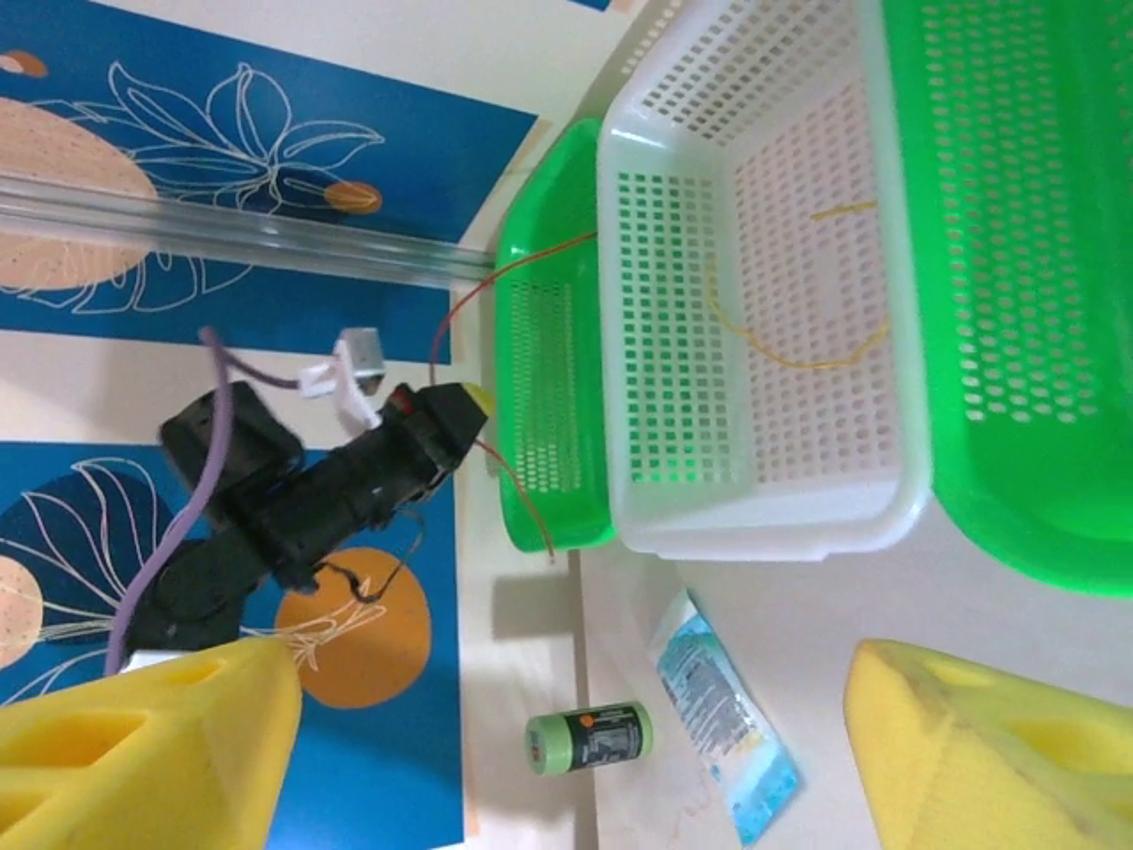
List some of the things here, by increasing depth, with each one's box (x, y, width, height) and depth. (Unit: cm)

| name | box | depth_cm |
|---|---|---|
| green plastic basket | [883, 0, 250, 595] | 31.6 |
| blue white packet | [650, 591, 150, 255] | 50.0 |
| white plastic basket | [598, 0, 331, 560] | 51.1 |
| green cylindrical roll | [526, 703, 127, 73] | 60.1 |
| green plastic basket | [496, 120, 117, 431] | 76.6 |

